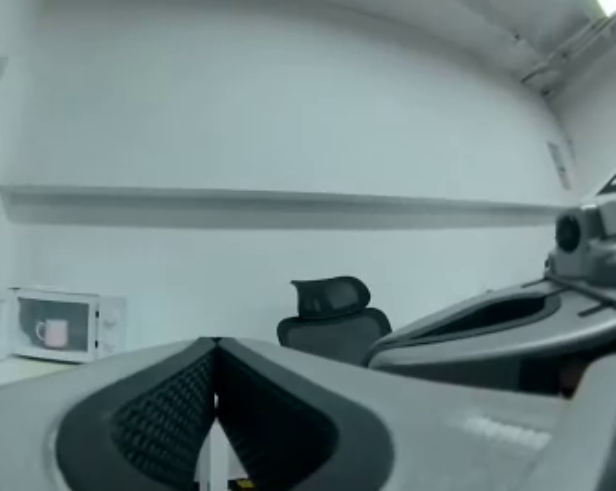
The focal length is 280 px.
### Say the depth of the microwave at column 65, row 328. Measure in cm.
~71.9 centimetres

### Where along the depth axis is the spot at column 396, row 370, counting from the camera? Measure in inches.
~4.3 inches

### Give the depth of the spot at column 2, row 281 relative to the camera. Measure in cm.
~80.6 centimetres

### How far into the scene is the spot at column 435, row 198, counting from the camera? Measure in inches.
~70.5 inches

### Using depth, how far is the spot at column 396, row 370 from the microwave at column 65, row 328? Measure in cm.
~108.6 centimetres

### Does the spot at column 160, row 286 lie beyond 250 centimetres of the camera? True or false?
false

